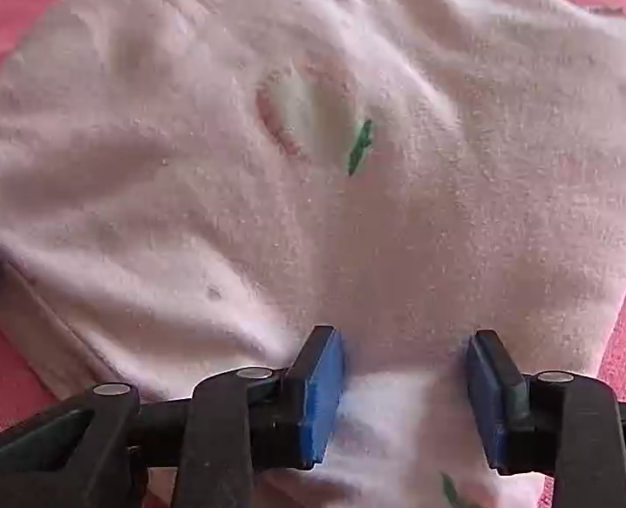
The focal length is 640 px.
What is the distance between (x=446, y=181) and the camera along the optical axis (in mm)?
158

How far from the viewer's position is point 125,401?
0.295 ft

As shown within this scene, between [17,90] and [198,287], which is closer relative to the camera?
[198,287]

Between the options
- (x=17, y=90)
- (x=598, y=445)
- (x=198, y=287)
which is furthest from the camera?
(x=17, y=90)

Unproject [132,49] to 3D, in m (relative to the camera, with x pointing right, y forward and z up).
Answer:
(-0.053, 0.175, 0.057)

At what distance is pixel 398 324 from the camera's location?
0.15 m

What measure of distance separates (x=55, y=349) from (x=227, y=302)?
0.193 feet

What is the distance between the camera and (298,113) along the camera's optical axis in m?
0.17

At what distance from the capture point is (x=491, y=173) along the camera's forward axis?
0.519 feet

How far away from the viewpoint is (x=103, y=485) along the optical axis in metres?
0.07

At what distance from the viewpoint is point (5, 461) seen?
74mm

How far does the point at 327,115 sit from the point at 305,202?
0.02 metres

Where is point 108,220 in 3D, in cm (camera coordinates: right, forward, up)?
(-5.2, 15.9, 0.8)

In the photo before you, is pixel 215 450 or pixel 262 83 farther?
pixel 262 83

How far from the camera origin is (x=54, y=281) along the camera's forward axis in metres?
0.15

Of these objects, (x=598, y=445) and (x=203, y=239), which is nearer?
(x=598, y=445)

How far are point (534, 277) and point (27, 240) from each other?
128 millimetres

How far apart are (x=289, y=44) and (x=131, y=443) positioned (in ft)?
0.40

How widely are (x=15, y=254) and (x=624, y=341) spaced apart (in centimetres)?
17.8

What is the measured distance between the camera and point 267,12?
0.589 ft

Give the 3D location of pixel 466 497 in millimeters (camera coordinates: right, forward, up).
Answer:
(30, 127, -51)

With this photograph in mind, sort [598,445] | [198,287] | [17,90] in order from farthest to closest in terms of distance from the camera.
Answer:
[17,90] > [198,287] > [598,445]

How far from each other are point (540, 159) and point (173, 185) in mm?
94
